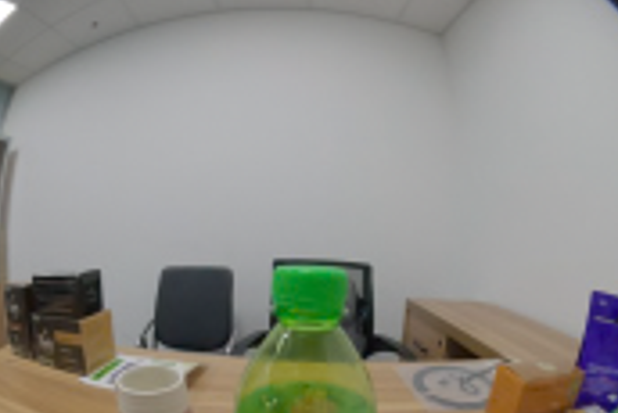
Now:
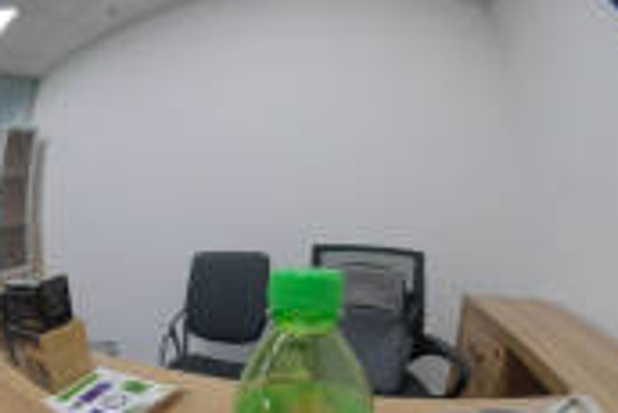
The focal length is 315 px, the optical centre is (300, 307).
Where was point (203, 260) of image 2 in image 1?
[170, 274]
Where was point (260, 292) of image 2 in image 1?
[225, 304]
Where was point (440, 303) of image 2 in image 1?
[385, 310]
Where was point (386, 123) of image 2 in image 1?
[338, 151]
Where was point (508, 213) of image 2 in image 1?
[446, 228]
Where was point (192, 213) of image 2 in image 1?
[158, 230]
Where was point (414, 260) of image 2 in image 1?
[363, 271]
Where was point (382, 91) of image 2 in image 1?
[336, 121]
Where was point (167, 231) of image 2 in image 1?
[133, 247]
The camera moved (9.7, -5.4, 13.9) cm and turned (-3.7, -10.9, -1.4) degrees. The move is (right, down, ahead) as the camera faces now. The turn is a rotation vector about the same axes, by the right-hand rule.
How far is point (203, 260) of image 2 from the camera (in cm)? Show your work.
In image 1: (170, 274)
Lens distortion: too large to triangulate
Depth: about 132.7 cm
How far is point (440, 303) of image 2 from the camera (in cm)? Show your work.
In image 1: (385, 310)
Lens distortion: too large to triangulate
Depth: about 139.1 cm
